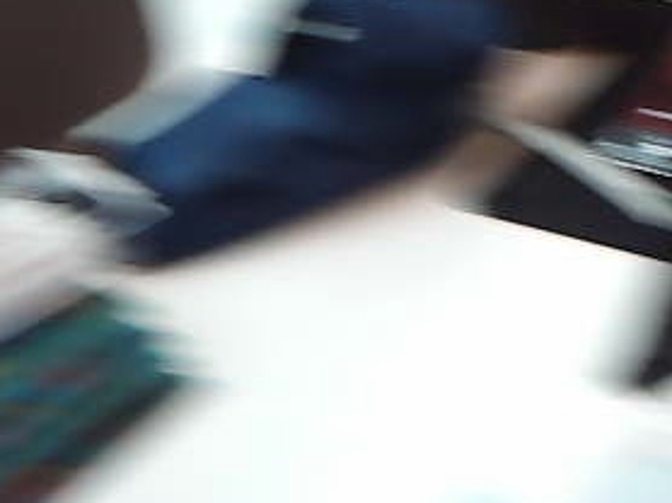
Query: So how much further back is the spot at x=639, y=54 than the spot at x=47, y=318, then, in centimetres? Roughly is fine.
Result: The depth of the spot at x=639, y=54 minus the depth of the spot at x=47, y=318 comes out to 27 centimeters.
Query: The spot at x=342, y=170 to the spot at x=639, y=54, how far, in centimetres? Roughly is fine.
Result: The spot at x=342, y=170 and the spot at x=639, y=54 sit about 28 centimeters from each other.
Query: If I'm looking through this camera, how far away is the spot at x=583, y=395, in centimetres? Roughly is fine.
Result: The spot at x=583, y=395 has a depth from the camera of 52 centimeters.
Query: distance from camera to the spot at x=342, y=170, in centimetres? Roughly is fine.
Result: The spot at x=342, y=170 is at a depth of 67 centimeters.
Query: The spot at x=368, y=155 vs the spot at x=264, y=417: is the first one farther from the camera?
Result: Yes
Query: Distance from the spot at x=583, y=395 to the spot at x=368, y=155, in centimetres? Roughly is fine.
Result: distance from the spot at x=368, y=155 to the spot at x=583, y=395 is roughly 23 centimeters
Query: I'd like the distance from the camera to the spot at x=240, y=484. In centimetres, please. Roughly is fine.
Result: Seen from the camera, the spot at x=240, y=484 lies at a depth of 50 centimeters.
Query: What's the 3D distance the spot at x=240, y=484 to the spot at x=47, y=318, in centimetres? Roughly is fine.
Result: The spot at x=240, y=484 and the spot at x=47, y=318 sit about 13 centimeters from each other.
